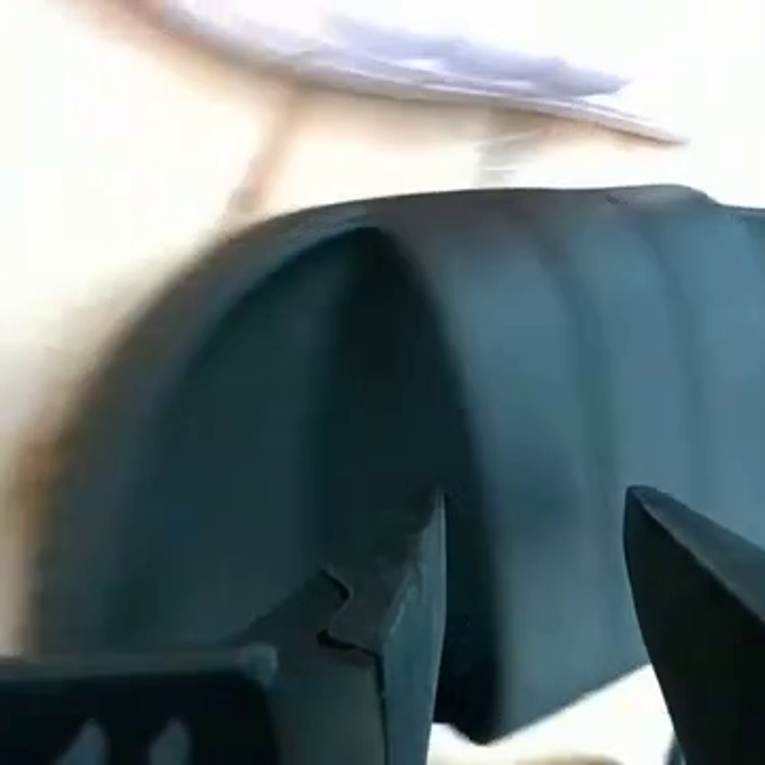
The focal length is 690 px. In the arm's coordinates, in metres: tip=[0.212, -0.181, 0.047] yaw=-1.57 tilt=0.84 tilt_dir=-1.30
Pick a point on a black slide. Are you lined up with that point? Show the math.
Black slide: at (508, 349)
Going straight down, the gripper lands at: (481, 494)
Error right in the image ≈ 0.010 m
Error up in the image ≈ 0.024 m
Image right, in the arm's axes = (cos(yaw), sin(yaw)) = (cos(-1.57), sin(-1.57)) = (0.001, -1.000)
Image up, in the arm's axes = (-sin(yaw), cos(yaw)) = (1.000, 0.001)
Move = error right × image right + error up × image up = 0.010 × (0.001, -1.000) + 0.024 × (1.000, 0.001) = (0.024, -0.010) m
New position = tip + move = (0.212, -0.181) + (0.024, -0.010) = (0.236, -0.191) m
Length of the move = √(0.024² + (-0.010)²) = 0.026 m
Lined up (within 0.02 m)? 0.026 ≥ 0.02, so no
